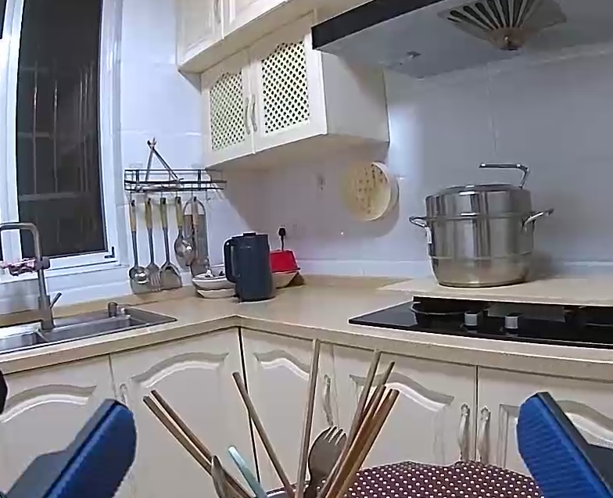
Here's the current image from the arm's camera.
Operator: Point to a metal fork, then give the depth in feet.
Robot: (325,450), 1.3 ft
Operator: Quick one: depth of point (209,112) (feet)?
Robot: 6.4 ft.
